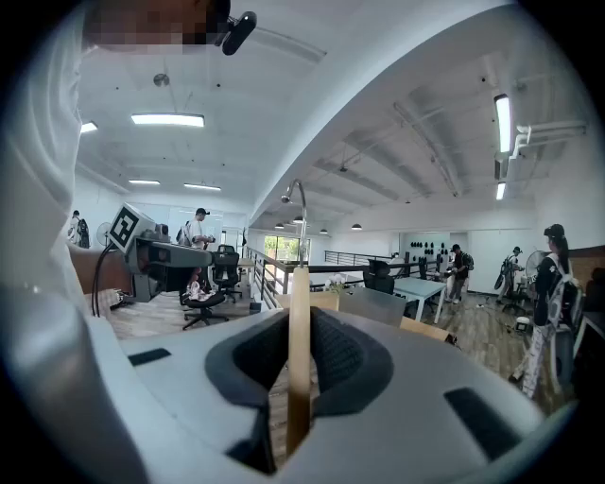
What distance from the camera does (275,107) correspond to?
2.02 metres

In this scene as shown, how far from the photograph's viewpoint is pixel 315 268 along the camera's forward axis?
1676mm

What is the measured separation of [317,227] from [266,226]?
262.6 centimetres

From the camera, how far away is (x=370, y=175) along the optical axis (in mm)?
4241

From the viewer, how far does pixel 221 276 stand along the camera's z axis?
2.45 meters

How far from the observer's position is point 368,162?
352.9cm

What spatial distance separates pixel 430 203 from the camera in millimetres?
4424

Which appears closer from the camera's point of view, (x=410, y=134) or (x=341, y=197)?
(x=410, y=134)

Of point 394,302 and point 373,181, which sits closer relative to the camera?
point 394,302

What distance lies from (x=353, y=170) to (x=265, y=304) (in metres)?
4.44

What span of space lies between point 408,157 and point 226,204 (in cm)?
624.1

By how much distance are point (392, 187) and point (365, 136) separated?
308.6 cm

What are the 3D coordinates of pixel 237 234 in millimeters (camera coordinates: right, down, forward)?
(-2649, -191, 5599)

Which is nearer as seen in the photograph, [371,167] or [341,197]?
[371,167]

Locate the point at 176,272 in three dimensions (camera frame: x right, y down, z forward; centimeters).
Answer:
(-22.8, 6.0, 20.6)

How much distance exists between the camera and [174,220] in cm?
431.7

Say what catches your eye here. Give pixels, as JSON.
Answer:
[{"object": "metal hook", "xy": [303, 213]}]

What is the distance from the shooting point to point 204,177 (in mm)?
4564
